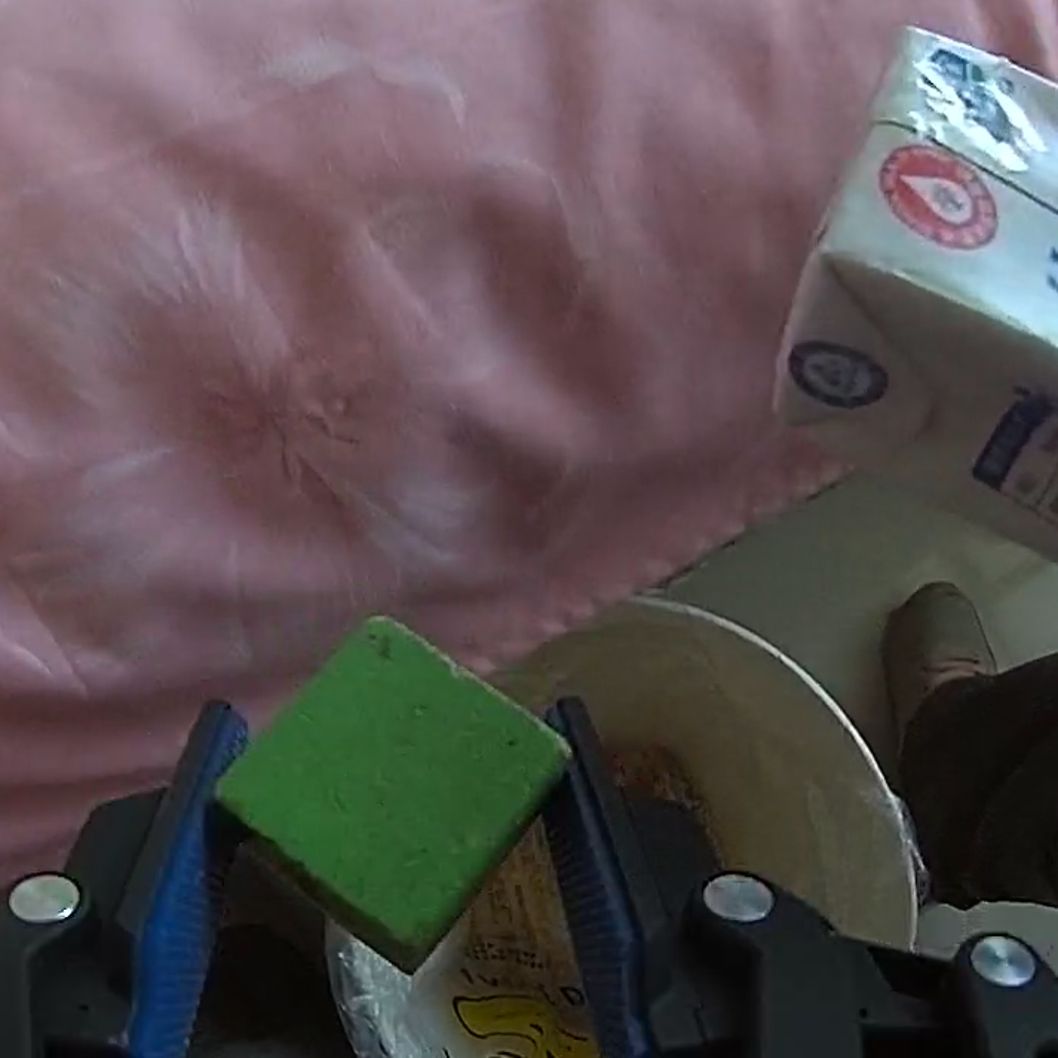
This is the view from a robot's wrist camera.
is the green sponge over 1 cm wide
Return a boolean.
true

